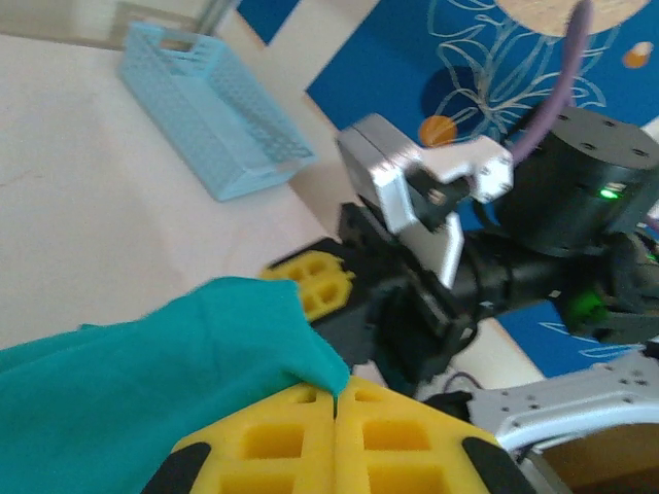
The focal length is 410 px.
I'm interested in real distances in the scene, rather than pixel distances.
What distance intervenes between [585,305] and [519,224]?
0.071m

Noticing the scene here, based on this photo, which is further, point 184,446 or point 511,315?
point 511,315

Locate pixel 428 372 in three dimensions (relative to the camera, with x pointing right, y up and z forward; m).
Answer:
(0.047, -0.060, 0.194)

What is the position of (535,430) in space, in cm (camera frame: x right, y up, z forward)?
(21.7, -19.5, 42.3)

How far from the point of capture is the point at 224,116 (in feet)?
2.485

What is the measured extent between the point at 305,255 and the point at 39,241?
0.336 m

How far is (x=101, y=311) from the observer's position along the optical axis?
40.3 cm

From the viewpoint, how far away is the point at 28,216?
1.338 feet

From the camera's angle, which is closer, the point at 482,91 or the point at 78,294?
the point at 78,294

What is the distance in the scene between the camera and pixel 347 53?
70.7 centimetres

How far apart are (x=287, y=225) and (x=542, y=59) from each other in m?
0.467

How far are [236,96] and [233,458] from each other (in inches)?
31.16

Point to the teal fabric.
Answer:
[154,381]

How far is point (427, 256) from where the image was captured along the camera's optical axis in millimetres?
196

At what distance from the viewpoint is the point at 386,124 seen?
17.7 cm

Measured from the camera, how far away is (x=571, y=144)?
0.183m

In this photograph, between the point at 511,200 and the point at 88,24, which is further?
the point at 88,24

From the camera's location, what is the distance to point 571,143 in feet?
0.604
